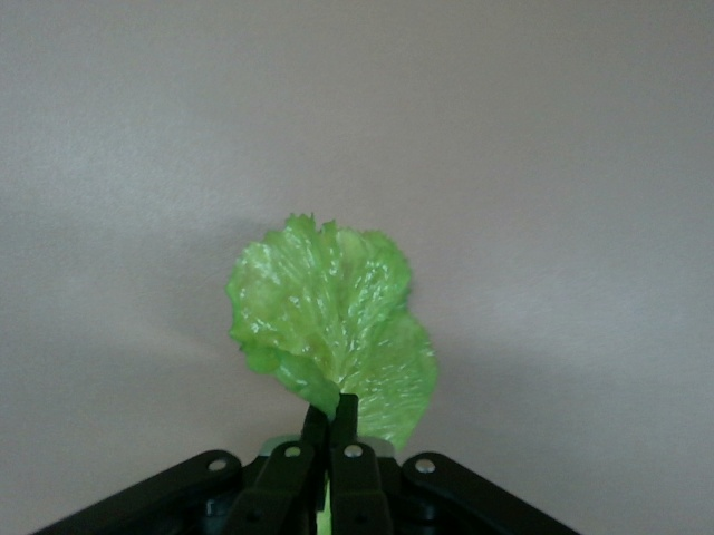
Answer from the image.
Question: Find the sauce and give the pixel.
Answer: I can't tell, because I don't see any sauce.

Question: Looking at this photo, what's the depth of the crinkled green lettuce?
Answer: 15.2 cm

